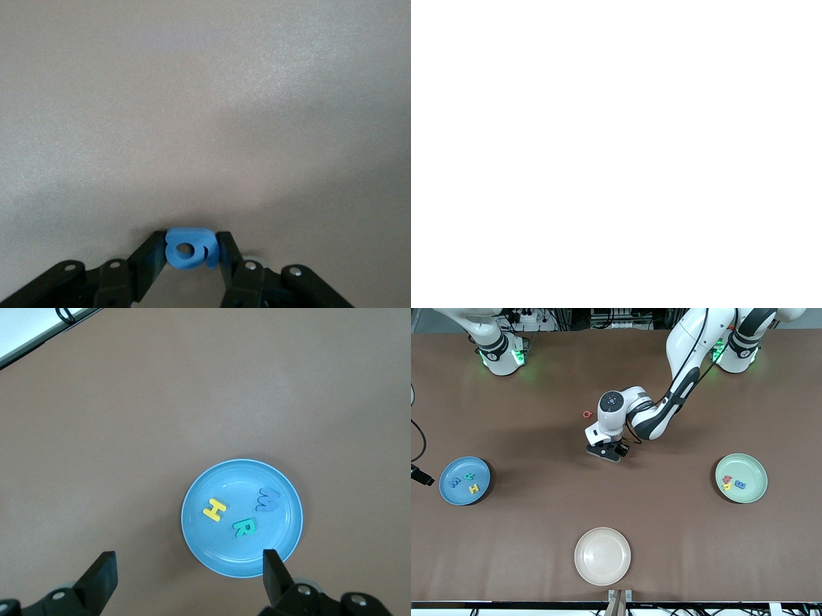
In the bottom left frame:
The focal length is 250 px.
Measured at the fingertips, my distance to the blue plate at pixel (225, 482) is 266 mm.
